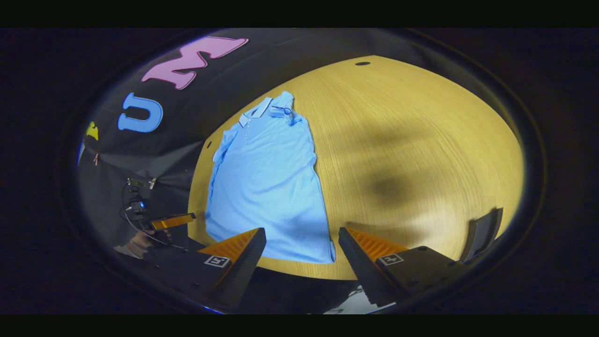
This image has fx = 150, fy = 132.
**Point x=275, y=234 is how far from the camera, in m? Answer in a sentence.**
Point x=275, y=234 lies at roughly 0.239 meters from the camera.

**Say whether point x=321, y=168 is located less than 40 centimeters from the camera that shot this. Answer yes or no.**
Yes.

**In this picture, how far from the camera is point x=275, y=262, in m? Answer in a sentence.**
Point x=275, y=262 has a depth from the camera of 0.223 meters.

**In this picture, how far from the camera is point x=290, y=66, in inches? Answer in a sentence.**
The camera sees point x=290, y=66 at a depth of 18.6 inches.

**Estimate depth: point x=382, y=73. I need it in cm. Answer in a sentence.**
In camera coordinates, point x=382, y=73 has a depth of 24.2 centimeters.

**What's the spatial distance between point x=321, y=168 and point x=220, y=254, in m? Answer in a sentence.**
A straight line from point x=321, y=168 to point x=220, y=254 would be 0.202 meters long.

